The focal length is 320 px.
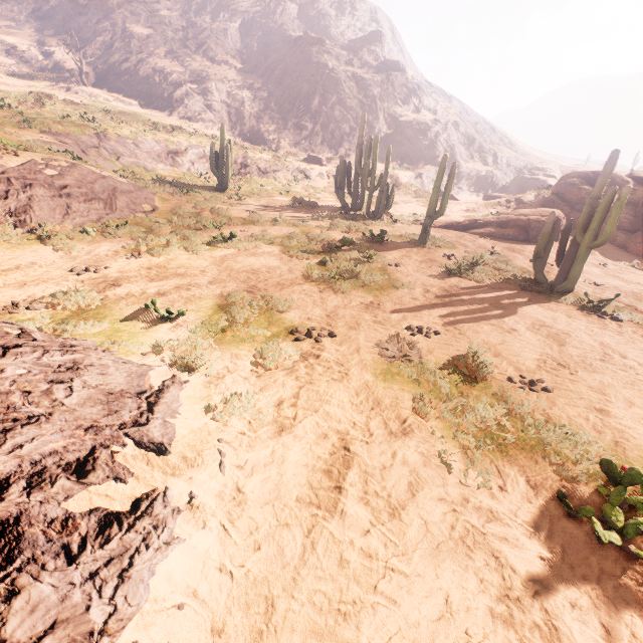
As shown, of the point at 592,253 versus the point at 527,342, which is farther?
the point at 592,253

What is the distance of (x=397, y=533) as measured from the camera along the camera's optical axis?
299 centimetres

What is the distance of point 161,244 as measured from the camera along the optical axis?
1081 centimetres

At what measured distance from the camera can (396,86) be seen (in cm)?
5319

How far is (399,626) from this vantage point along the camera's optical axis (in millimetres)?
2391

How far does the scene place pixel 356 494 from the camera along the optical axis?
3289 mm

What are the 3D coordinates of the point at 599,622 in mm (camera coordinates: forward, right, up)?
(2529, 2185, -2367)

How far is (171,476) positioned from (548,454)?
171 inches

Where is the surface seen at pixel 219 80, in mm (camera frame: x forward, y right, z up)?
(50781, -16107, 38007)

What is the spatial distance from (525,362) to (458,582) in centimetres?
444

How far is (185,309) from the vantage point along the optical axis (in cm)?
668

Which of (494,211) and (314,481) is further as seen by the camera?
(494,211)

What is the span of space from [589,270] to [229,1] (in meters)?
85.8

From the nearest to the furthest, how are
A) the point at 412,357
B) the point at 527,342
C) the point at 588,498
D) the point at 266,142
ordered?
the point at 588,498 < the point at 412,357 < the point at 527,342 < the point at 266,142

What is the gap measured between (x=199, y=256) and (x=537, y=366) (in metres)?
9.25

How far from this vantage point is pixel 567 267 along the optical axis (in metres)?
9.61

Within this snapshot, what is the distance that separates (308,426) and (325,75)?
62.2m

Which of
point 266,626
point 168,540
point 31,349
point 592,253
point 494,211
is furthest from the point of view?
point 494,211

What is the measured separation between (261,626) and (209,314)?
5.23 metres

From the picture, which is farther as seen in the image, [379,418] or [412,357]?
[412,357]

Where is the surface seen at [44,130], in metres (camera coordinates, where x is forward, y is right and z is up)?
(19.11, -16.45, 11.38)

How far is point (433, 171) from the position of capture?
43188 millimetres

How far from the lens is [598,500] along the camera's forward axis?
3.48 meters
